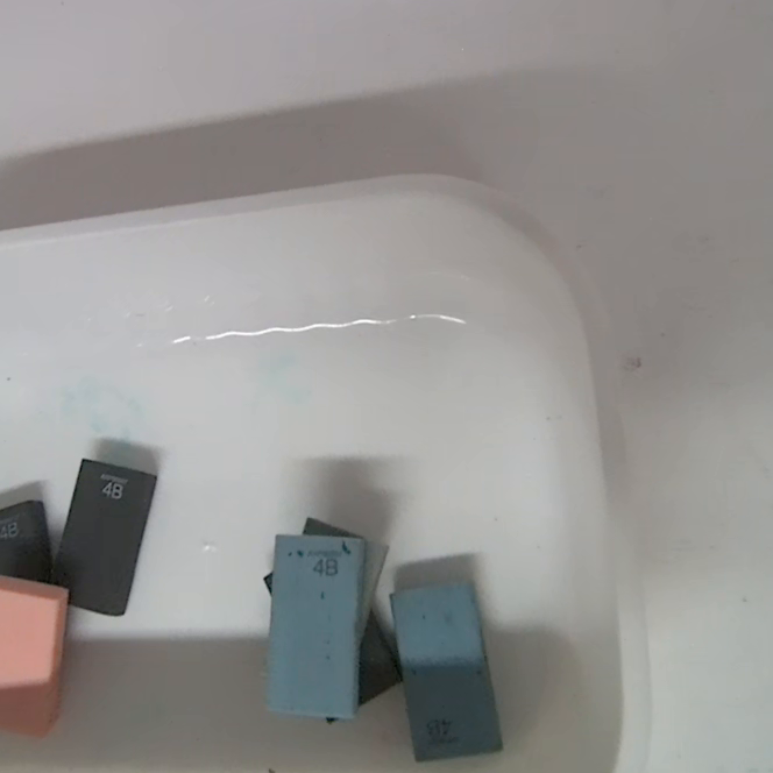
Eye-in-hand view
Operator: I need the width of the blue eraser at pixel [437, 612].
[A] 1.0 inches
[B] 0.4 inches
Robot: [A] 1.0 inches
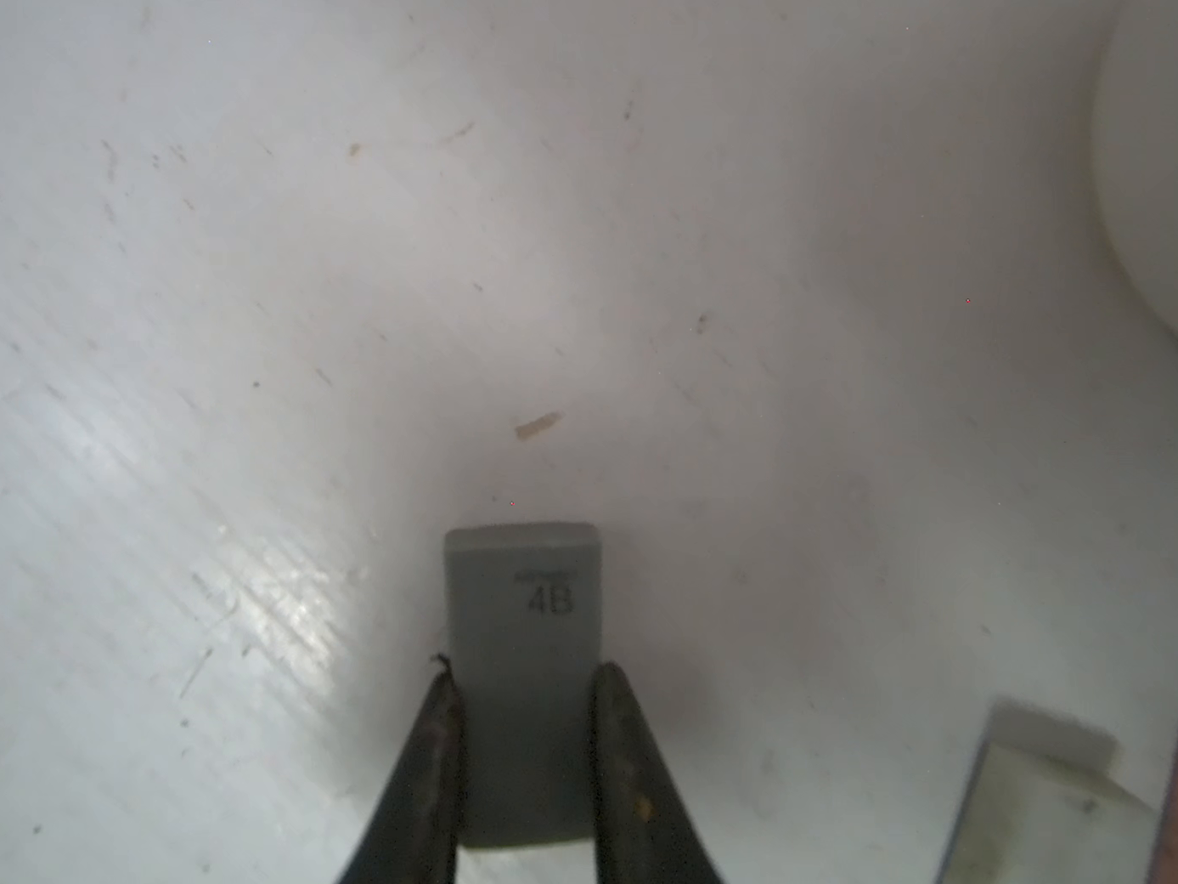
Operator: I need the width of the grey eraser at pixel [524, 574].
[A] 0.2 inches
[B] 0.8 inches
[C] 0.1 inches
[D] 0.4 inches
Robot: [B] 0.8 inches
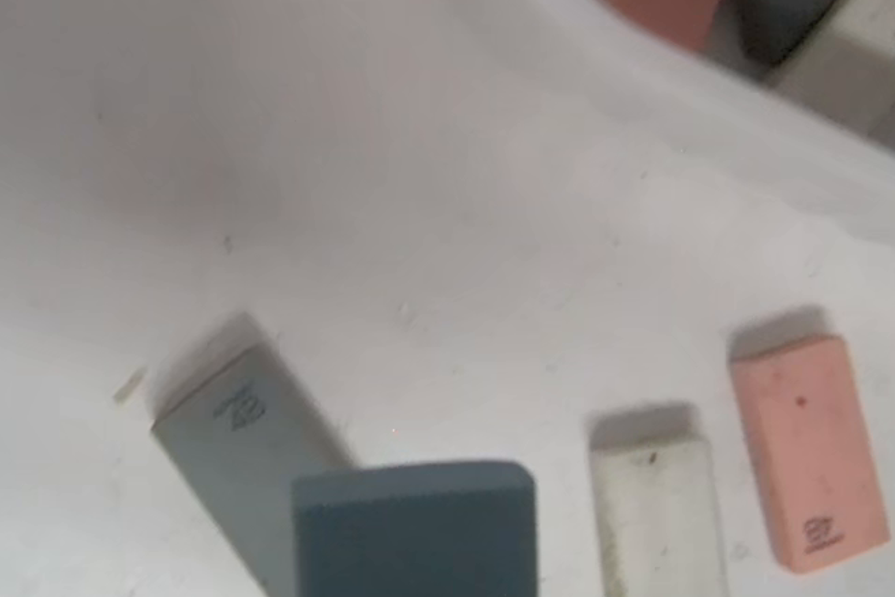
Operator: I need the width of the pink eraser at pixel [796, 384].
[A] 1.1 inches
[B] 2.2 inches
[C] 0.5 inches
[D] 4.6 inches
Robot: [A] 1.1 inches
